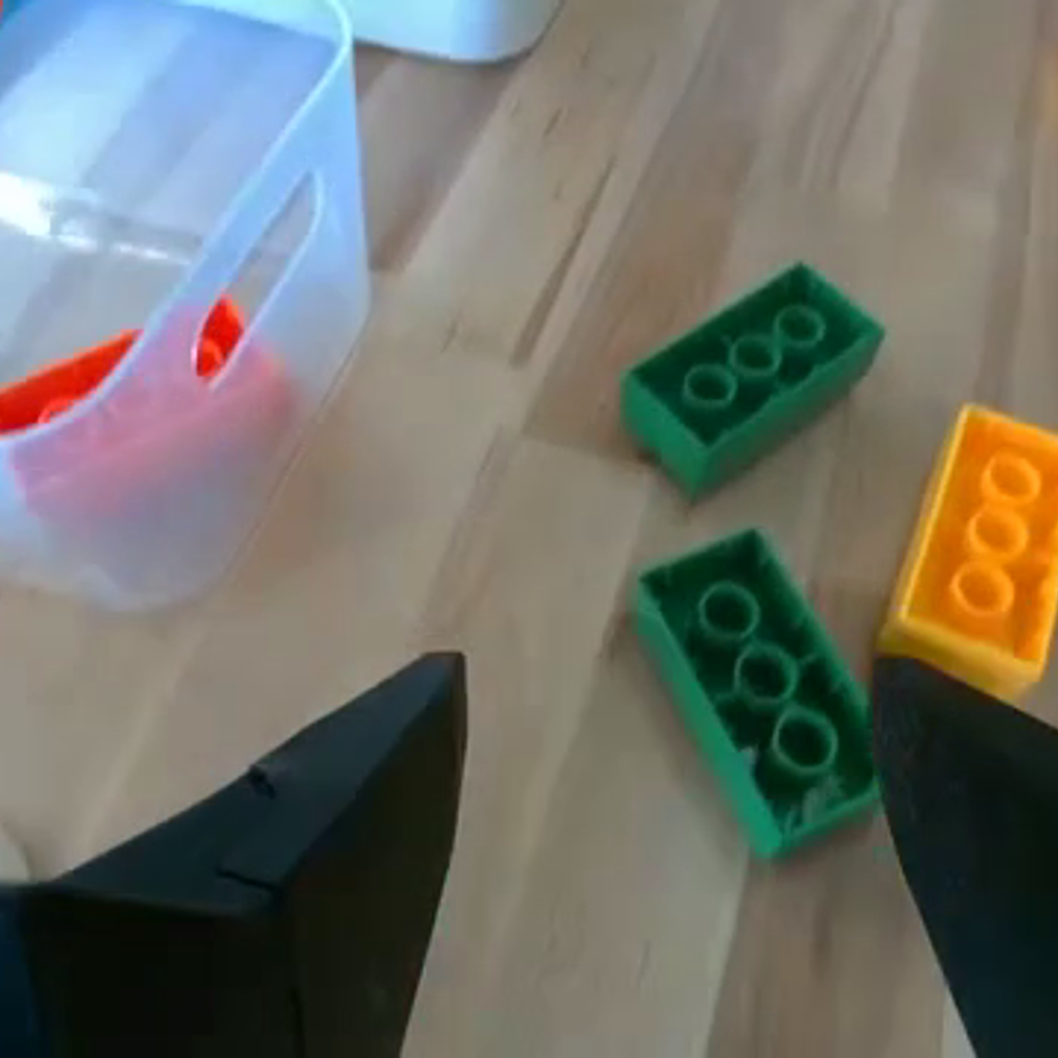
> If the green block seen at 762,689 is the target, which direction of camera turn would correct the aim, right or left?
right
> Suppose the orange block seen at 974,612 gets carried past the green block seen at 762,689 to its far side. Would it go right or left across the image?
left
